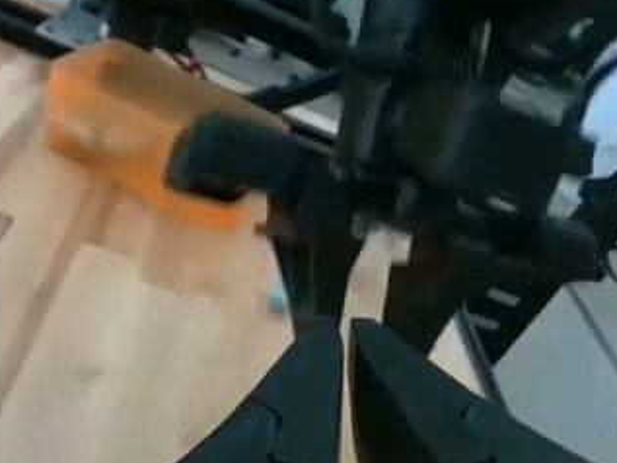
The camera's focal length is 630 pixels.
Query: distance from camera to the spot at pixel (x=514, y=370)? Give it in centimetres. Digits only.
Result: 231.9
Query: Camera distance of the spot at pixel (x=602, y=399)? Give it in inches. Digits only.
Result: 95.2
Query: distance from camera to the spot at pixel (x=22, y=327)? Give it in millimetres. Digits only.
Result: 339
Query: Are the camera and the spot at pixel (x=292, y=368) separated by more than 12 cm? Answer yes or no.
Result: No.
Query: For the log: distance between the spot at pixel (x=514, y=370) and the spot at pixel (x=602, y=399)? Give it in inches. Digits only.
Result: 15.8
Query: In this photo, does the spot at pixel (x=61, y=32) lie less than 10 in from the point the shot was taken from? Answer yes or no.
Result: No.
